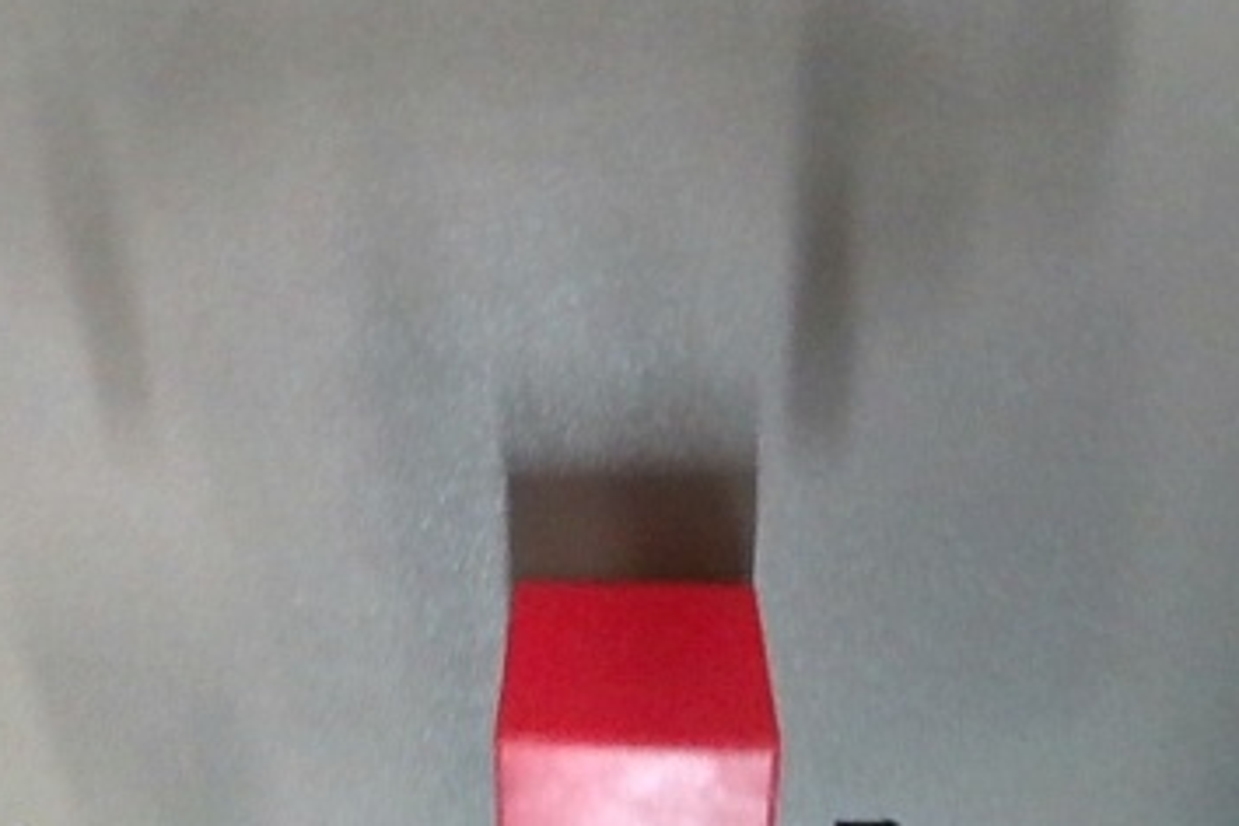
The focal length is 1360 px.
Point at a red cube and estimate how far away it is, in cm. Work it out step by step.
Pixel: (635, 701)
Edge pixels: (497, 764), (774, 770)
Apparent size = sqrt((774 - 497)**2 + (770 - 764)**2) = 277 px
Real size ~ 3.3 cm
Distance = focal length * real size / apparent size = 1360 * 3.3 / 277 = 16.2 cm
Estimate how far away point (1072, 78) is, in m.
0.166
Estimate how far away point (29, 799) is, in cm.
21.6
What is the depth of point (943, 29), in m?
0.165
